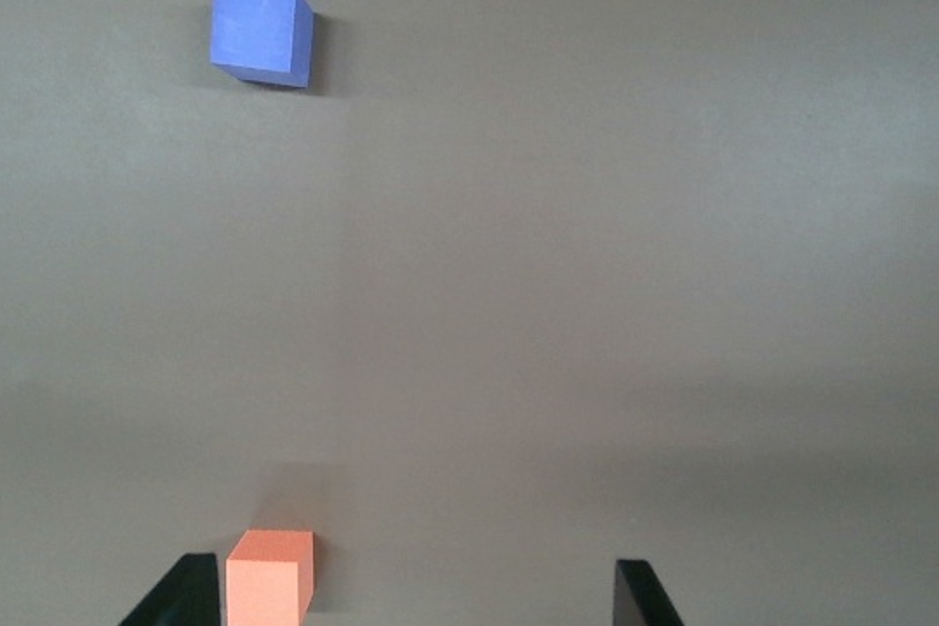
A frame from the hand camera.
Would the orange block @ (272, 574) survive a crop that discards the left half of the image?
No.
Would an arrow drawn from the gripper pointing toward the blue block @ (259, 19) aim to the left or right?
Left.
